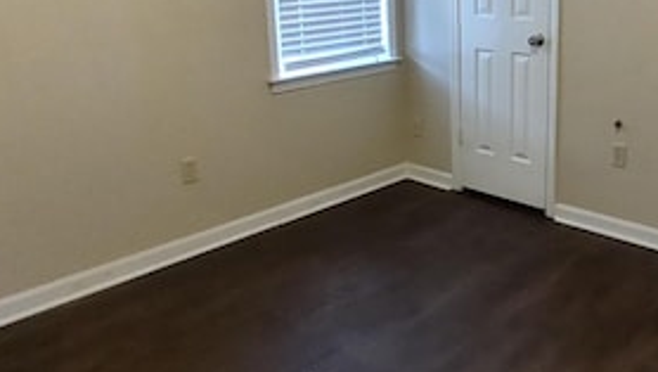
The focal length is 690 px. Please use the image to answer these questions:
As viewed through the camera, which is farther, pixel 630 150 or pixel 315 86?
pixel 315 86

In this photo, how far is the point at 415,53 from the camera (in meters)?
4.06

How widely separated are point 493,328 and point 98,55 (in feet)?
6.31

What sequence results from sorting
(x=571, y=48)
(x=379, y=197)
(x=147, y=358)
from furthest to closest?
(x=379, y=197), (x=571, y=48), (x=147, y=358)

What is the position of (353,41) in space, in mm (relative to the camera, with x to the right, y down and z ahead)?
(150, -815, 3874)

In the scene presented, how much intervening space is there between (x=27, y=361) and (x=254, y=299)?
0.80m

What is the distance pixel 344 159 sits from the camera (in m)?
3.99

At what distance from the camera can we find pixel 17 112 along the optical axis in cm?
287

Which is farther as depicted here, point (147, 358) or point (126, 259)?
point (126, 259)

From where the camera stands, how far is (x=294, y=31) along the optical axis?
359 cm

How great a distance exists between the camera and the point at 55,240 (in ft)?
10.1

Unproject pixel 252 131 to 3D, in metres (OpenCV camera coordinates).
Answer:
(-0.36, -0.28, 3.56)

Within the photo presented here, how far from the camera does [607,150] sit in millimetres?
3213

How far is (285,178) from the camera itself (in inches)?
148

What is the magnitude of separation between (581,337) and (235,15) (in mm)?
2105

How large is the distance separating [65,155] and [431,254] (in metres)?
1.61

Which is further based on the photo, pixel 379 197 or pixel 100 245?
pixel 379 197

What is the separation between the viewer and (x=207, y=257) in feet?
11.4

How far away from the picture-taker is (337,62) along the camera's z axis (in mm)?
3824

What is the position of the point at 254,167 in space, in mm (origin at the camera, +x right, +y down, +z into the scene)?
(-351, -106, 3616)

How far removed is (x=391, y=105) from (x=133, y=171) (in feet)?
5.14

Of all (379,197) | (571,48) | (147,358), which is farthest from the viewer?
(379,197)

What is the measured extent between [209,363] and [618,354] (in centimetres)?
143
